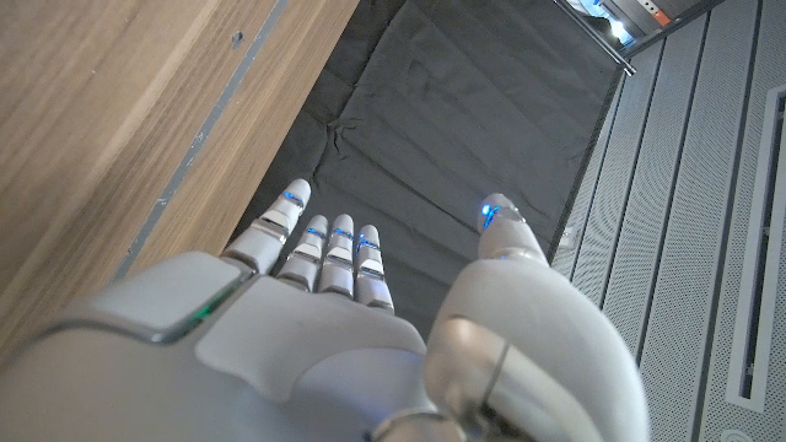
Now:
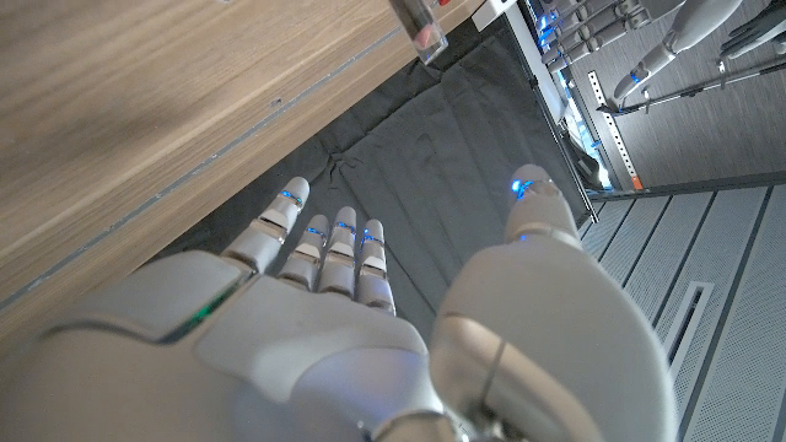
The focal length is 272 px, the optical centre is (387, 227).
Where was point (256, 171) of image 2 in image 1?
[259, 163]
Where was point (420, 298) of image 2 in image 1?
[471, 233]
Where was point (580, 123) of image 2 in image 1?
out of view
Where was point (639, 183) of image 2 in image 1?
[664, 17]
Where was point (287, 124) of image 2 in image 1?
[266, 84]
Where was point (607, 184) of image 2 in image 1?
[625, 38]
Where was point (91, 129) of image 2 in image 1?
out of view
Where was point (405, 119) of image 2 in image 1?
[387, 54]
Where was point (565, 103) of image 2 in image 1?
out of view
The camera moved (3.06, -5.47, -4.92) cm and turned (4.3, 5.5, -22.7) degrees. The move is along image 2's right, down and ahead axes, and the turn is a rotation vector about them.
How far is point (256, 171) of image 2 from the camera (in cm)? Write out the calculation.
In image 1: (259, 163)
Lens distortion: small
Without the rotation = (259, 163) rotated by (-4.3, -5.5, 22.7) degrees = (262, 131)
Shift in y = 131 - 171 = -40 px
Pixels from centre = 131 - 227 = -96 px
Depth = (focal length * move down - pixels from centre * move ahead) / shift = (272 * (-5.47) - (-96) * (-4.92)) / (-40) = (-1487.84 - 472.32) / (-40) = -1960.16 / (-40) = 49.0 cm
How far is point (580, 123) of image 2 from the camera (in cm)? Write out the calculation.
In image 1: out of view, so can't triangulate
Estimated depth ≈ 190.7 cm
